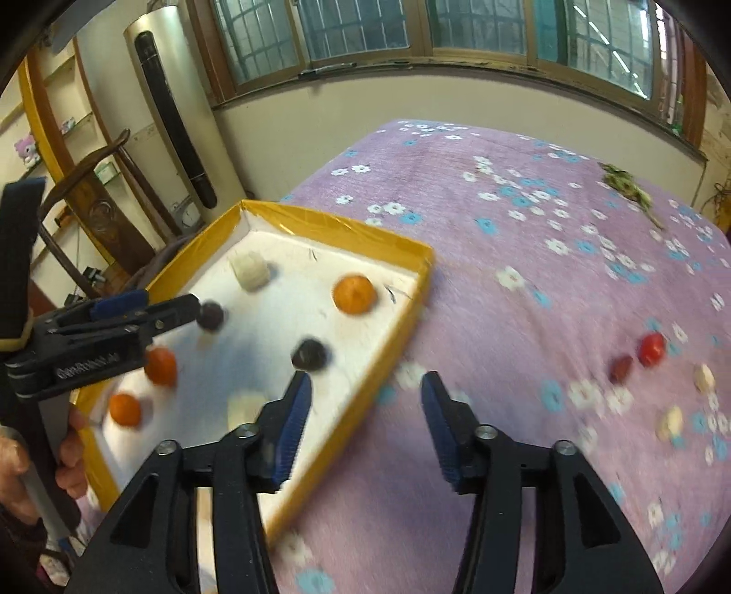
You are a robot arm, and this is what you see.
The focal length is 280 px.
Camera-to-orange fruit at (355, 294) range, in centimeters? Answer: 20.8
What's the range from the camera to the purple flowered cloth at (548, 283), in centimeters? Answer: 21.3
How much larger is the depth of point (178, 200) than that of point (531, 190), in centimeters? Answer: 119.7
Give me the depth of point (509, 485). (in centimeters) Answer: 5.3
